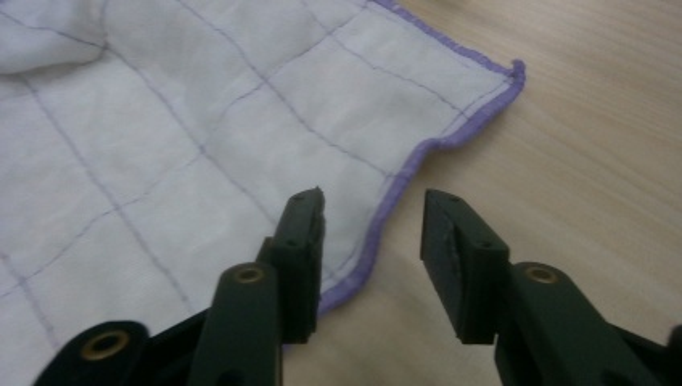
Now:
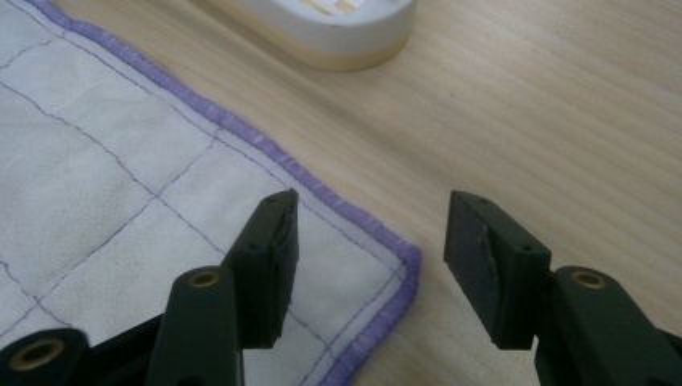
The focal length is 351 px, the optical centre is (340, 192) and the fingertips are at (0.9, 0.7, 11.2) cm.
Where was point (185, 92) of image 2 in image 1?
out of view
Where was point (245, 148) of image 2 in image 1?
[387, 13]
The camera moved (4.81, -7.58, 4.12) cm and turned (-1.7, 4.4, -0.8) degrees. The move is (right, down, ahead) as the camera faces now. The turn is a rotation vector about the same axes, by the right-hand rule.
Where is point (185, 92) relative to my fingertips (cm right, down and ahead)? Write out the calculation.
In image 1: out of view, so can't triangulate
Depth ≈ 14.9 cm
Right of the camera = (x − centre x) × depth / focal length = (185 − 340) × 14.9 / 351 = -6.6 cm
Down from the camera = (y − centre y) × depth / focal length = (92 − 192) × 14.9 / 351 = -4.2 cm
Offset = (right, down, depth) − fingertips = (-6.6, -4.2, 14.9) − (0.9, 0.7, 11.2) = (-7.5, -4.9, 3.7) cm
Is that point where the fingertips would close? no
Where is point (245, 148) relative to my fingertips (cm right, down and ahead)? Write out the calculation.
In image 1: (387, 13)
Lens distortion: small
With the camera's turn undone = (387, 13) rotated by (1.7, -4.4, 0.8) degrees = (363, 2)
Shift in y = 2 − 148 = -146 px
Pixels from centre = 2 − 192 = -190 px
Depth = (focal length × move down − pixels from centre × move ahead) / shift = (351 × (-7.58) − (-190) × 4.12) / (-146) = (-2660.58 − (-782.8)) / (-146) = -1877.78 / (-146) = 12.9 cm
Right of the camera = (x − centre x) × depth / focal length = (245 − 340) × 12.9 / 351 = -3.5 cm
Down from the camera = (y − centre y) × depth / focal length = (148 − 192) × 12.9 / 351 = -1.6 cm
Offset = (right, down, depth) − fingertips = (-3.5, -1.6, 12.9) − (0.9, 0.7, 11.2) = (-4.4, -2.3, 1.7) cm
Is that point where the fingertips would close? no
